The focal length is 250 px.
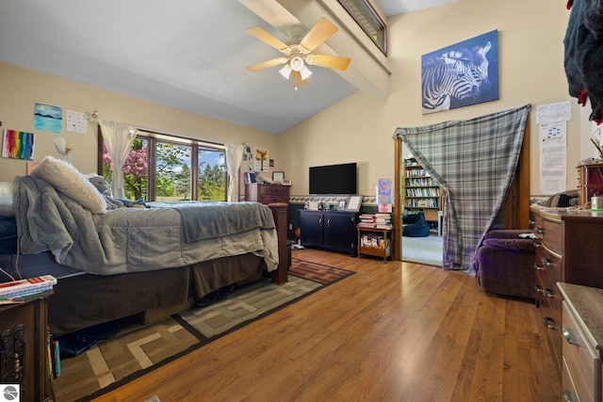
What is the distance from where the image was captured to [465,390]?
1.24 meters

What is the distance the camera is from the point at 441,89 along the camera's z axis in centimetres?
346

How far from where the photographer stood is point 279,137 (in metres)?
5.63

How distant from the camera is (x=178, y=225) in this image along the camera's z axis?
189 cm

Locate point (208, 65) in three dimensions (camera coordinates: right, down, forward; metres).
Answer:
(-1.20, -1.76, 3.18)

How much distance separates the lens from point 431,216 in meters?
6.74

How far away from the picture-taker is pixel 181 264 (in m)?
1.88

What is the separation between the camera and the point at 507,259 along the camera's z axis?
7.76 ft

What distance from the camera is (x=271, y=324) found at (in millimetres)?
1889

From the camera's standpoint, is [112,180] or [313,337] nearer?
[313,337]

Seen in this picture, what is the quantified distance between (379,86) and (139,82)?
3321 mm

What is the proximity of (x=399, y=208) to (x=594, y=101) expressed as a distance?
283cm

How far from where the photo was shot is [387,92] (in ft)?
12.9

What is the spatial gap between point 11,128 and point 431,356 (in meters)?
4.44

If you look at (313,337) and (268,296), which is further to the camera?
(268,296)

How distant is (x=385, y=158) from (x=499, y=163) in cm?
147

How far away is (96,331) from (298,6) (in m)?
3.06

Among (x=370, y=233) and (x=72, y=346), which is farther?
(x=370, y=233)

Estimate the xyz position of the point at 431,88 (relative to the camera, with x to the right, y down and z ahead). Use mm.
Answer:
(1865, -1614, 3535)

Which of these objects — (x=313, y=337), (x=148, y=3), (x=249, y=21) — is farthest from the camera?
(x=249, y=21)

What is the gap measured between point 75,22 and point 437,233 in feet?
24.5

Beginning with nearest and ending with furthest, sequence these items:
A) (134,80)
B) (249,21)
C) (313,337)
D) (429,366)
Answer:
1. (429,366)
2. (313,337)
3. (249,21)
4. (134,80)

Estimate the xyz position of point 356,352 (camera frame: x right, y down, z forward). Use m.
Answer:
(0.35, 0.96, 1.55)
